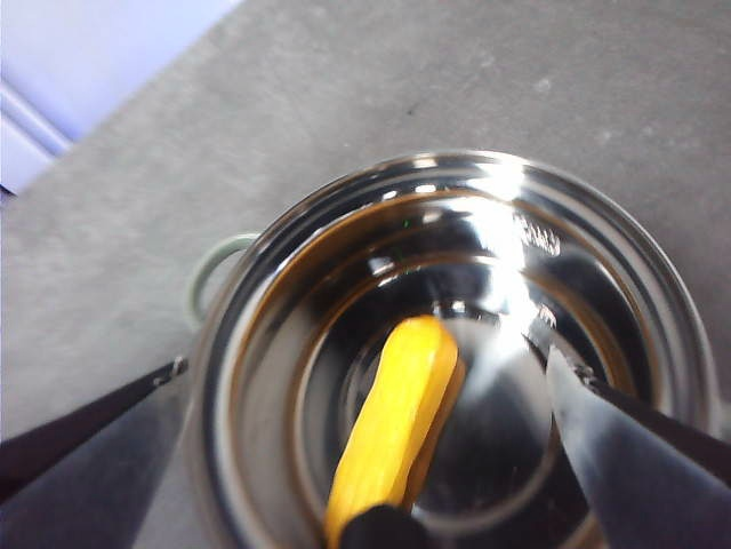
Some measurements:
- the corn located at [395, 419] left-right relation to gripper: right
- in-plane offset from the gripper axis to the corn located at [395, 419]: right: 0.5 inches, then down: 4.0 inches
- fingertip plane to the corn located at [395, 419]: 4.5 inches
